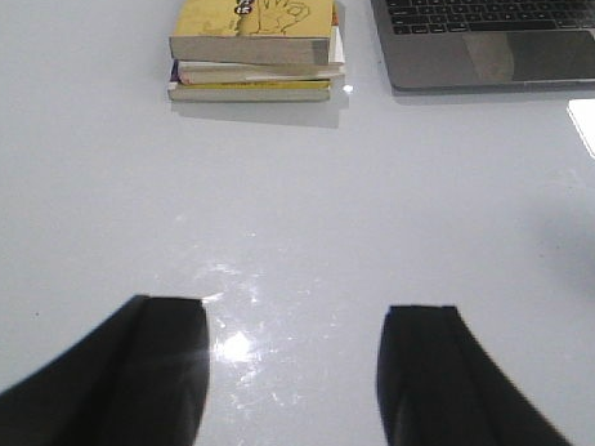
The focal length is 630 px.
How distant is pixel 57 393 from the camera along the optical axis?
8.3cm

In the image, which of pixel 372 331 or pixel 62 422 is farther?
pixel 372 331

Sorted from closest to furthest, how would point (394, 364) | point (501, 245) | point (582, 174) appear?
point (394, 364), point (501, 245), point (582, 174)

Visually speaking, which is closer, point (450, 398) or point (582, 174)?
point (450, 398)

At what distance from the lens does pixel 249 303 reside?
44.9 centimetres

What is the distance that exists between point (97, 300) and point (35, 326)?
0.140ft

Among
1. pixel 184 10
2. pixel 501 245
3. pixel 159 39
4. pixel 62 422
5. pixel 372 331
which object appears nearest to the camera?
pixel 62 422

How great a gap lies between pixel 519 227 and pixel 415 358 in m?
0.429

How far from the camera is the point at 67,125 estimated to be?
57.7 centimetres

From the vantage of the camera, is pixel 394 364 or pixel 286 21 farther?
pixel 286 21

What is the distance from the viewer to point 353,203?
51.4cm

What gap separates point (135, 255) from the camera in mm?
478

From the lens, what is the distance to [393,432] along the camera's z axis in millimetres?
99

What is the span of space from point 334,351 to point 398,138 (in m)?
0.225

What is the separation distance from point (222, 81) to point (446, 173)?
22.4cm

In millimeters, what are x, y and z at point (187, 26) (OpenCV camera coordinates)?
(-100, -179, 572)

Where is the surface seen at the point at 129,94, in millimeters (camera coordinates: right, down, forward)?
(-162, -124, 608)

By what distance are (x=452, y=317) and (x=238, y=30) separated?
49.9 centimetres

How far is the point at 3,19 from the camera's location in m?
0.693

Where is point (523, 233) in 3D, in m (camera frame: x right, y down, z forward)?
(0.176, 0.008, 0.494)

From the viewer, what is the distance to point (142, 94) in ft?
1.994

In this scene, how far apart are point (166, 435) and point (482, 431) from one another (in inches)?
1.60

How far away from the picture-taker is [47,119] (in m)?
0.583
